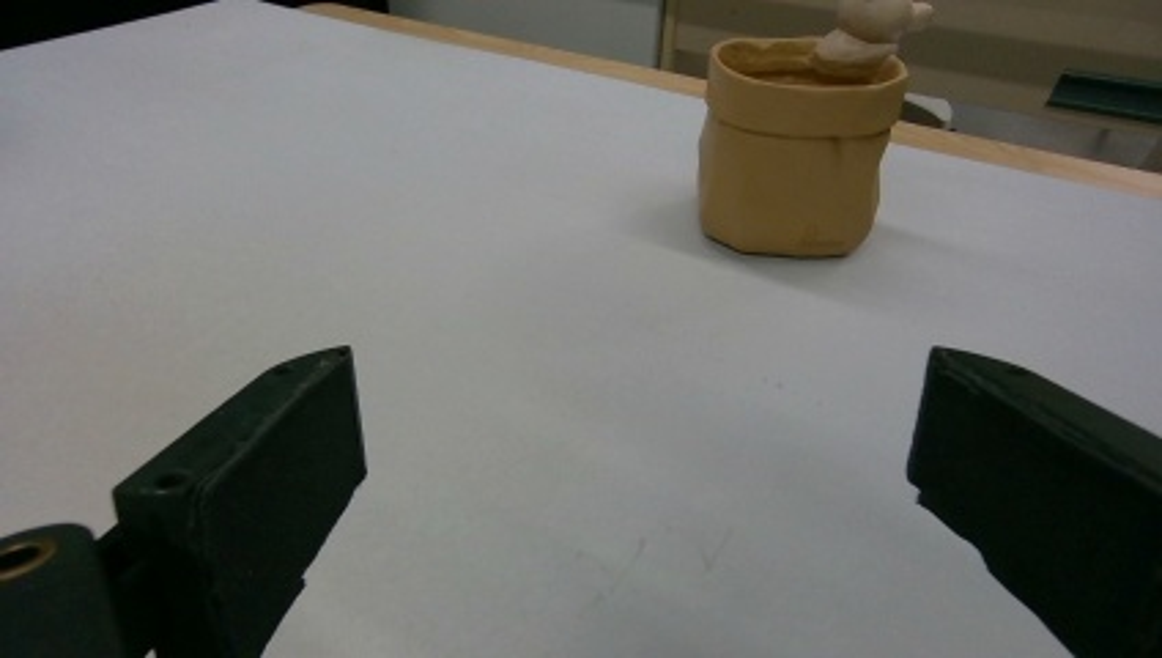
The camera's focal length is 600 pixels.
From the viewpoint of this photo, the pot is 23.3 cm away.
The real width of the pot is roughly 7.0 cm.
